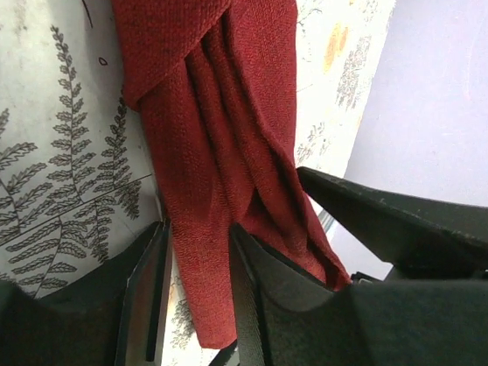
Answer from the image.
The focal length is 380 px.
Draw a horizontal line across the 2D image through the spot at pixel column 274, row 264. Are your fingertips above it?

Yes.

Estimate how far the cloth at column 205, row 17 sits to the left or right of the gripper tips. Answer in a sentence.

The left/right gap between the gripper fingers and the cloth measures 0.003 metres right.

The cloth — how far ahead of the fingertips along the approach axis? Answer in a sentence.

The cloth lies ahead of the gripper tips, along the gripper axis, by 0.018 metres.

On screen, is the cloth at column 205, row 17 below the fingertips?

No.

